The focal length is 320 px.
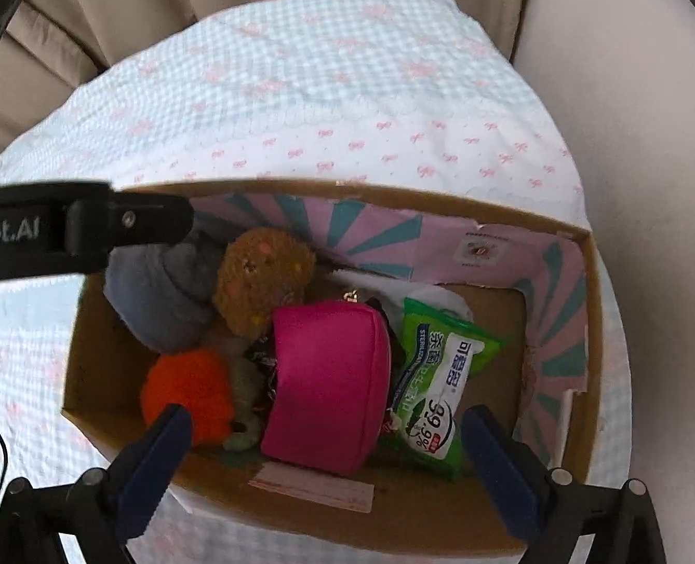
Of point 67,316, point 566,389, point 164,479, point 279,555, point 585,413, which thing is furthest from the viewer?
point 67,316

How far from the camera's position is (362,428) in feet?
0.52

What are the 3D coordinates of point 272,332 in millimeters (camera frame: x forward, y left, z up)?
(195, 47, -32)

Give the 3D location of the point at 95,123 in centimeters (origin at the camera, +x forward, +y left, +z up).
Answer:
(37.9, 43.0, 29.7)

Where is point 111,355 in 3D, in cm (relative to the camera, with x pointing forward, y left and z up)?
(18.6, 17.5, -5.0)

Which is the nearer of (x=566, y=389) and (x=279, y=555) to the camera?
(x=566, y=389)

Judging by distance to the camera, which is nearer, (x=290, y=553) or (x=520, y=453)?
(x=520, y=453)

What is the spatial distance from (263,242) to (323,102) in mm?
224

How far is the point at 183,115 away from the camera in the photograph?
34.6 cm

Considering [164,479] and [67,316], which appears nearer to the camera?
[164,479]

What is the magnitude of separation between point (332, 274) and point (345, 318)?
0.06m

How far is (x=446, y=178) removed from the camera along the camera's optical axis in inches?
10.68

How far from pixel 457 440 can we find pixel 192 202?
0.709ft

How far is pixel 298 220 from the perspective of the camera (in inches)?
7.48

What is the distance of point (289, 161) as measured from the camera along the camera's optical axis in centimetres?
29.3

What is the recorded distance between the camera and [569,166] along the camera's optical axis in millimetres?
271

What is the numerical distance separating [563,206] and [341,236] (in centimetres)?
22.9

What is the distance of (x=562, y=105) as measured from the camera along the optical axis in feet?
1.39

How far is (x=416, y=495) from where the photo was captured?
146 mm

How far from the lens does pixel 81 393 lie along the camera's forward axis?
6.08 inches

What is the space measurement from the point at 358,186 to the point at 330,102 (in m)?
0.23

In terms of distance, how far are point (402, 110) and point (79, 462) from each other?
1.628ft

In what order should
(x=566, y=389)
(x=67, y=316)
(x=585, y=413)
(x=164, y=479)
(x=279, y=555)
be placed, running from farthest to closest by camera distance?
(x=67, y=316), (x=279, y=555), (x=566, y=389), (x=585, y=413), (x=164, y=479)
